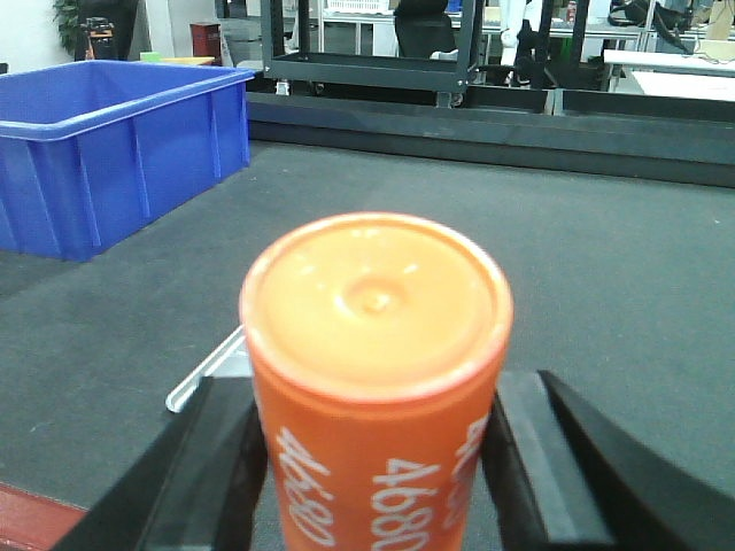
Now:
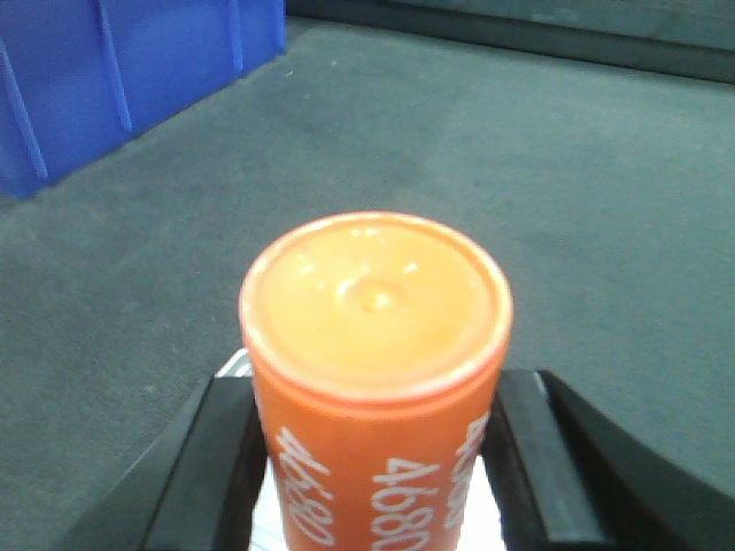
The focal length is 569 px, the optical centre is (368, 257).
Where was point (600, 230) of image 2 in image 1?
hidden
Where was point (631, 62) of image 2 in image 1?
[493, 160]
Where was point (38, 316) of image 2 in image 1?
[114, 318]
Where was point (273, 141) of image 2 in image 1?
[247, 220]
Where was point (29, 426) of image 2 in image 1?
[125, 364]
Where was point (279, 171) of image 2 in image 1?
[253, 237]
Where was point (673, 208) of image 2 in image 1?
[508, 244]
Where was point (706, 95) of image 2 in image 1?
[543, 179]
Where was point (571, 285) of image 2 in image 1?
hidden
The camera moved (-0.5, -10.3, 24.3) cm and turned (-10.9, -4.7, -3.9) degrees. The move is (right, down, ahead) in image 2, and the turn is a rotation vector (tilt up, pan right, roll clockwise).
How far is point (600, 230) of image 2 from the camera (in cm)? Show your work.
Same point in image 1: hidden, so can't triangulate
Depth ≈ 45.8 cm
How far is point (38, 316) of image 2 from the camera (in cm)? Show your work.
Same point in image 1: (114, 318)
Lens distortion: small
Without the rotation = (114, 318) rotated by (10.9, 4.7, 3.9) degrees = (168, 194)
Parallax in x = 168 - 38 = 130 px
Pixels from centre = 168 - 368 = -200 px
Depth = (focal length * move right - pixels from centre * move ahead) / parallax = (569 * (-0.5) - (-200) * 24.3) / 130 = (-284.5 - (-4860)) / 130 = 4575.5 / 130 = 35.2 cm
